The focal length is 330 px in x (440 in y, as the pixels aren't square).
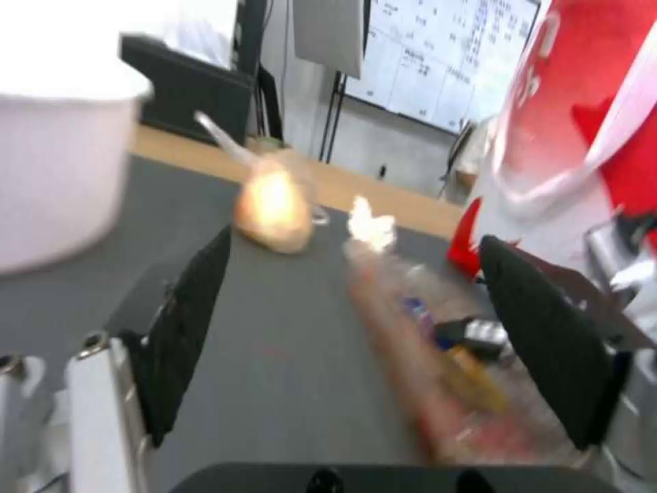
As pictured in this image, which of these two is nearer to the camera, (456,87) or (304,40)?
(304,40)

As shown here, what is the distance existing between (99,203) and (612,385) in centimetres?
28.3

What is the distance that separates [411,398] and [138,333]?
182mm

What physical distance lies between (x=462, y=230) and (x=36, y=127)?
0.46 meters

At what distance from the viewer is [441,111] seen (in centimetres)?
306.0

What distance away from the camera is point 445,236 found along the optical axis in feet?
1.89

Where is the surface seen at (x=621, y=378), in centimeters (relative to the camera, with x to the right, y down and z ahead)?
(6.5, 2.2, 7.2)

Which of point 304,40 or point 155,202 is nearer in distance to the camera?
point 155,202

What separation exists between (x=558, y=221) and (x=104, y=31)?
711 millimetres

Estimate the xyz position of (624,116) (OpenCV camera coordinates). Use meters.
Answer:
(0.219, -0.073, 0.244)

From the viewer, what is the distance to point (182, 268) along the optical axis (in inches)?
3.76

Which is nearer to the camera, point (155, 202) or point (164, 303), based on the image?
point (164, 303)

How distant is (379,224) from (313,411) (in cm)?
22.5

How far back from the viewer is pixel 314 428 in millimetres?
190

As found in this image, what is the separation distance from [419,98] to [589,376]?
123.92 inches

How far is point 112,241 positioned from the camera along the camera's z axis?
0.26 metres

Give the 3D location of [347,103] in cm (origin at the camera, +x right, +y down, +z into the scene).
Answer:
(17.2, -97.3, 298.6)

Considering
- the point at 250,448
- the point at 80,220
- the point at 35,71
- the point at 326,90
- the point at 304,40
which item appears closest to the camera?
the point at 250,448

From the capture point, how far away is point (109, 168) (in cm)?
23.4

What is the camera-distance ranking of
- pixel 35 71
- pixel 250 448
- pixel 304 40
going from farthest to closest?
1. pixel 304 40
2. pixel 35 71
3. pixel 250 448

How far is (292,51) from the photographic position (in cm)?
271.0

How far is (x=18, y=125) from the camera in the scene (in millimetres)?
166

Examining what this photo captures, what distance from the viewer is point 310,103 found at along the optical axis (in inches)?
113.83
